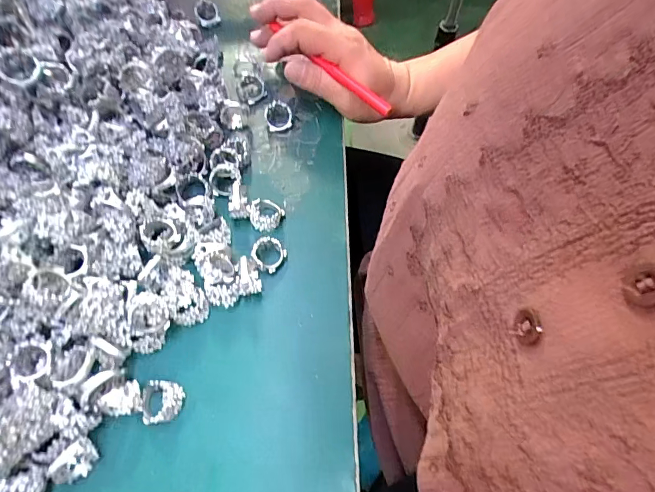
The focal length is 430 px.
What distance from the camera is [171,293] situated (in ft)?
0.854

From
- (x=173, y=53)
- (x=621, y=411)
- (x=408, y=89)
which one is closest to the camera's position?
(x=621, y=411)

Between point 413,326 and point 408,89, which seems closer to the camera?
point 413,326

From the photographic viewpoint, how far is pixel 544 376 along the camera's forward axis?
0.137 m

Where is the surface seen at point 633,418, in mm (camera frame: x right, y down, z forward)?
(82, 46, 115)

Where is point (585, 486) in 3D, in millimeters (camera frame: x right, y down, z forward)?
(72, 67, 121)

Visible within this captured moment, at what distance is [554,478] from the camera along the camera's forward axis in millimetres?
128

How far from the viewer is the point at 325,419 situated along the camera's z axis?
250 mm

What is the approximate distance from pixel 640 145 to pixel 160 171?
0.856ft

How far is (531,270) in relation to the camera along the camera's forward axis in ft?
0.491

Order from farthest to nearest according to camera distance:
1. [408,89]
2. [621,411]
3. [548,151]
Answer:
[408,89], [548,151], [621,411]

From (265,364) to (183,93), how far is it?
215 mm

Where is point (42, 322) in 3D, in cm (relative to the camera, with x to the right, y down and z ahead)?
(-16.2, 4.3, 24.5)

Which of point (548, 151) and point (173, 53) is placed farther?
point (173, 53)

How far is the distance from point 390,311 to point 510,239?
0.351ft

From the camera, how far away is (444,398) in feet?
0.607

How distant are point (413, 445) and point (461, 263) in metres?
0.162

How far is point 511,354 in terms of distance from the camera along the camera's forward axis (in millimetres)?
151

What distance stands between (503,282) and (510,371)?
3.1 cm

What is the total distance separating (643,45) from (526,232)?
0.229ft

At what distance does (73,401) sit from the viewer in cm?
23.0

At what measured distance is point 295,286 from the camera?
288 mm

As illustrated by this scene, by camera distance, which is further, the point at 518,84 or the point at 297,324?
the point at 297,324
